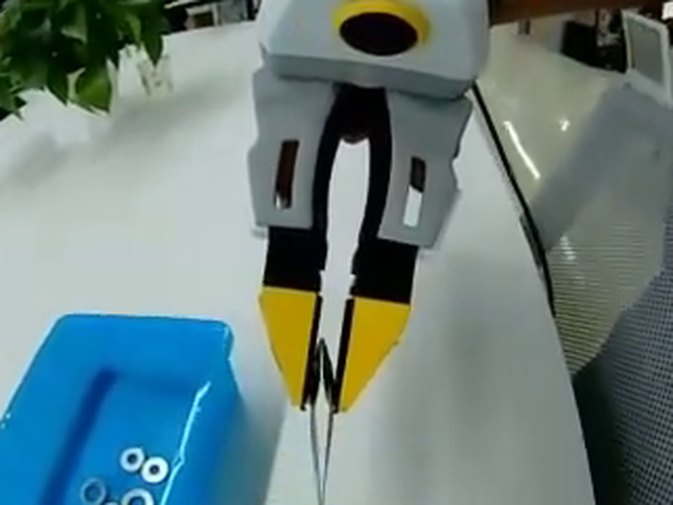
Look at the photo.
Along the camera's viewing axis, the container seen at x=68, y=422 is 0.225 m out.
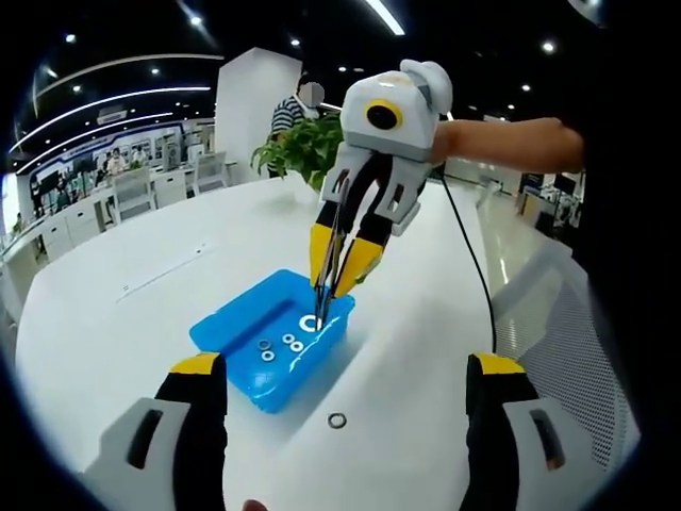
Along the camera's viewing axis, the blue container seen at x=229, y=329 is 0.240 m out.
